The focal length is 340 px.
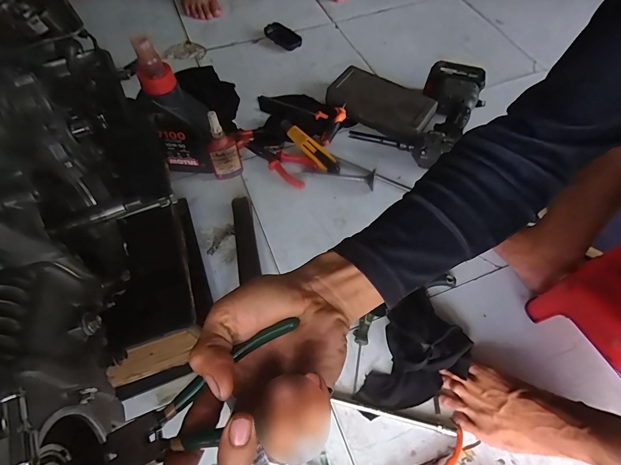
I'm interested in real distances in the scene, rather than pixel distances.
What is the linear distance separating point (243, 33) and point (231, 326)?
1050 millimetres

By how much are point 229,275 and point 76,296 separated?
0.308 metres

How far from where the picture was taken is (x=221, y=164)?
0.626 metres

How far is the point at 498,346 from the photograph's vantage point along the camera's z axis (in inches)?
20.29

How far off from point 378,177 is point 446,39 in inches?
21.05

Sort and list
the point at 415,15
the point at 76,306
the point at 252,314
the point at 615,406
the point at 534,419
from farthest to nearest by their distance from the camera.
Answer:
the point at 415,15, the point at 615,406, the point at 534,419, the point at 76,306, the point at 252,314

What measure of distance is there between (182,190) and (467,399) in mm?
598

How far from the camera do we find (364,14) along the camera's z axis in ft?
3.196

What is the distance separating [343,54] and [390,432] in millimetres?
840

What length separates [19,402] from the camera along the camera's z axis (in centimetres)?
16.4

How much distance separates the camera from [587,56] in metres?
0.255

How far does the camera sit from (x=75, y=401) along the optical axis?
0.711ft

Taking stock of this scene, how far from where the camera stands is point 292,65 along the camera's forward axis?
87.6 cm

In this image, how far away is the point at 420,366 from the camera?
18.28 inches

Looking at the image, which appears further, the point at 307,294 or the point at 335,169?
the point at 335,169

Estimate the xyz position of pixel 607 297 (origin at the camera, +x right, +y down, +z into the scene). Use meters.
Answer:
(0.382, 0.084, 0.443)

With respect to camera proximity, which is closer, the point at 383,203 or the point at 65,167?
the point at 65,167

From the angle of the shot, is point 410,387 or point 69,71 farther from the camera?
point 69,71

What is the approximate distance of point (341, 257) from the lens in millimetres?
269

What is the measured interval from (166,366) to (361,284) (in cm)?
34.5

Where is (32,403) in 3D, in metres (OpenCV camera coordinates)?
(-0.163, 0.101, 0.196)

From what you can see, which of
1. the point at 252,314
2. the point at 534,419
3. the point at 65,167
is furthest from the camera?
the point at 534,419

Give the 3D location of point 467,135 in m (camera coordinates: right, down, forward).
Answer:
(0.145, -0.090, 0.314)
